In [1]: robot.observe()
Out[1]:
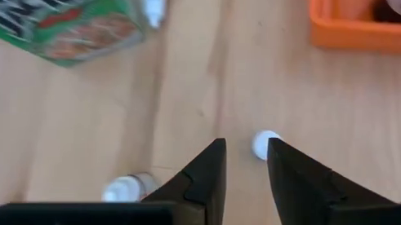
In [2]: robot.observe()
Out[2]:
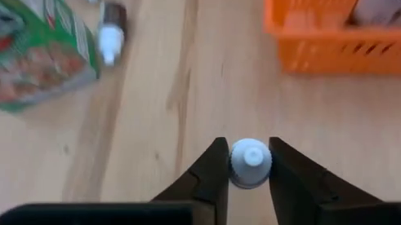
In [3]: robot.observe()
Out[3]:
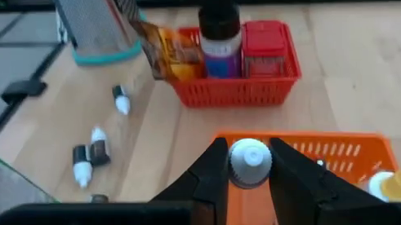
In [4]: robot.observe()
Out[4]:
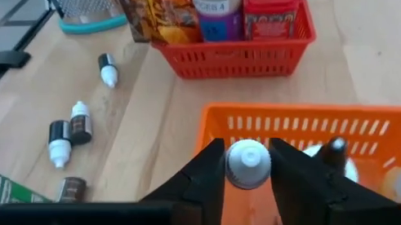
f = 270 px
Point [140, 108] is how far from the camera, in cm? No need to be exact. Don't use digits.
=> twenty-nine centimetres
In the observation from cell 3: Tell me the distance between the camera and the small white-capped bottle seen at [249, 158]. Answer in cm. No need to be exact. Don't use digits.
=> nine centimetres
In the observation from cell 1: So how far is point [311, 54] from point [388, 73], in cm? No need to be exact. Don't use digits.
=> six centimetres
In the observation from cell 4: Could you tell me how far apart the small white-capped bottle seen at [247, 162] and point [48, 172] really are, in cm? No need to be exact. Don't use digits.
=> twenty-three centimetres
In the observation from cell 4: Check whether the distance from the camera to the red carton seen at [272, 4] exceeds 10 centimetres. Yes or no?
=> yes
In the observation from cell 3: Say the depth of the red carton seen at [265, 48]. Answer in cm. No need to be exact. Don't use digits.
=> twenty-seven centimetres
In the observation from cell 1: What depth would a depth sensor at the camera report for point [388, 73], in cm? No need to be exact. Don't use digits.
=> eighteen centimetres
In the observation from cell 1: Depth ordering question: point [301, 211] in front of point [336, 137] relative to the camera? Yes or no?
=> yes
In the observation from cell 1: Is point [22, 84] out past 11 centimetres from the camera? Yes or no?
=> yes
